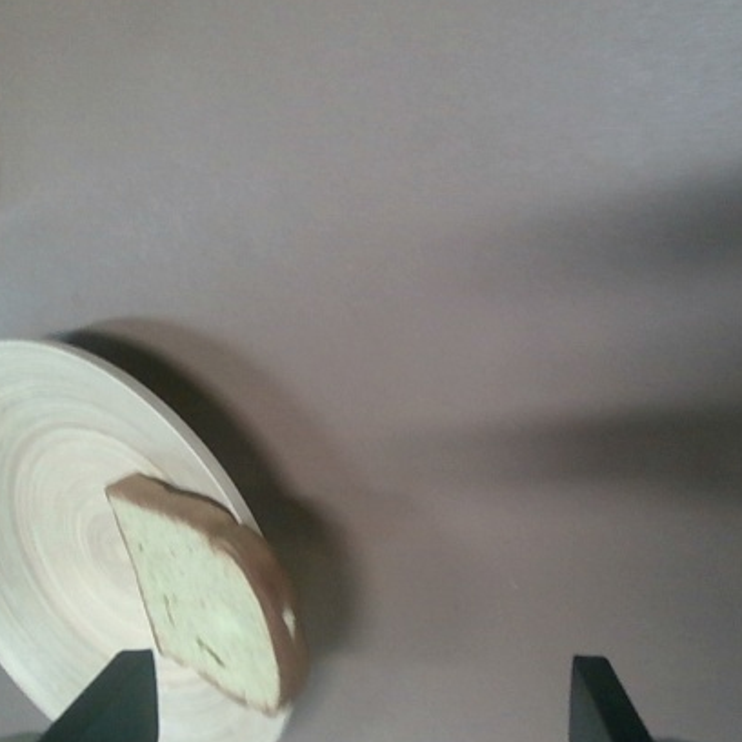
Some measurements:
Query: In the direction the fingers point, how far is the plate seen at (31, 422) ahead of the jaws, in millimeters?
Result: Looks like 268 mm.
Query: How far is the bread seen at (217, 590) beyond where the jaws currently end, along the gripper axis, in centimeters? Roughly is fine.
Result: 18 cm in the pointing direction.
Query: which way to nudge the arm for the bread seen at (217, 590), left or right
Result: Left, as far as I can tell.
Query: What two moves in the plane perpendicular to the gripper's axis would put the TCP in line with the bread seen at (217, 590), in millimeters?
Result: The in-plane displacement from the gripper axis to the bread seen at (217, 590) amounts to 86 mm left and 47 mm down.
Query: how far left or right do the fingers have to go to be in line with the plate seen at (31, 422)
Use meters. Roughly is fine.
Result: Roughly 0.22 m left for the plate seen at (31, 422).
